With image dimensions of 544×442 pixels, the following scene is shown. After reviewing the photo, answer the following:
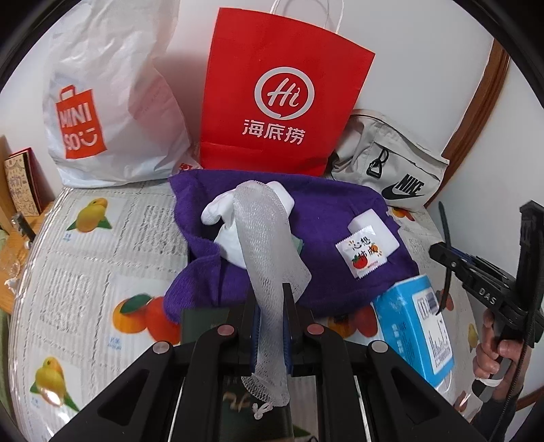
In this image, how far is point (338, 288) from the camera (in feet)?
0.850

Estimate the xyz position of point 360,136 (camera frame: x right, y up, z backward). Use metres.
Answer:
(0.173, 0.188, -0.336)

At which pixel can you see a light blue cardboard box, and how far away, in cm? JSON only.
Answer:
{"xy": [414, 323], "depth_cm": 18.9}

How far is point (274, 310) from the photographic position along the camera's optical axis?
11.0cm

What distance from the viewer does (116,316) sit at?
0.549 feet

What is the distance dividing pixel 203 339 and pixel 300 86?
12.08 inches

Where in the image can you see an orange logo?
(84, 125)

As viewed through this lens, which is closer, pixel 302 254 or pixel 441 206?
pixel 441 206

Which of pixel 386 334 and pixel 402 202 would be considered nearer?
pixel 386 334

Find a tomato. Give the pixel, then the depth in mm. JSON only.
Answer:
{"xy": [361, 259], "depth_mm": 278}

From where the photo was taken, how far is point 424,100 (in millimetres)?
344

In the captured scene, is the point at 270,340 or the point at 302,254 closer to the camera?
the point at 270,340

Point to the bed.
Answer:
(78,258)

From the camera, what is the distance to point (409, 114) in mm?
384

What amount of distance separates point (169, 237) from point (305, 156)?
0.249 m

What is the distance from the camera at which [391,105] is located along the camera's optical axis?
37.0 centimetres

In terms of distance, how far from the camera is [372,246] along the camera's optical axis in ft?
0.923

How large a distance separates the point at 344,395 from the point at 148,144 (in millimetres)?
306

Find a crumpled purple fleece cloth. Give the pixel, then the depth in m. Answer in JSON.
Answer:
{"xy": [326, 218], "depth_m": 0.335}

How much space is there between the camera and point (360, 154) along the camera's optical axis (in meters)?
0.358

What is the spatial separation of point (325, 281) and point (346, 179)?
23.5cm

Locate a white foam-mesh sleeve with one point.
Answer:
(268, 272)

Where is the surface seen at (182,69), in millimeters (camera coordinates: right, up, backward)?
(-157, 302, -264)
